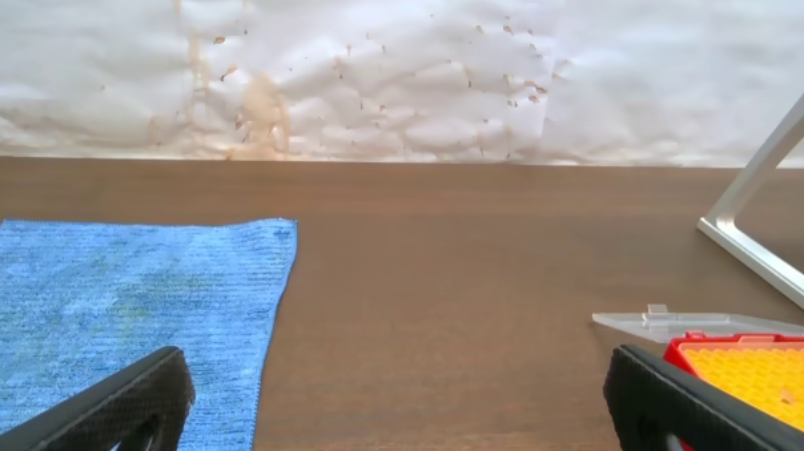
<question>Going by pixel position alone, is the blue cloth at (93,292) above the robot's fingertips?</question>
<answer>yes</answer>
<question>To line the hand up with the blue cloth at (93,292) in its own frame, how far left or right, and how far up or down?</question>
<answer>25.9 cm to the left, then 14.5 cm down</answer>
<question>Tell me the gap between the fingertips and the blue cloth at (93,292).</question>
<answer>36.0 cm</answer>
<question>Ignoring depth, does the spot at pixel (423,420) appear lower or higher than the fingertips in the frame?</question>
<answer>lower</answer>
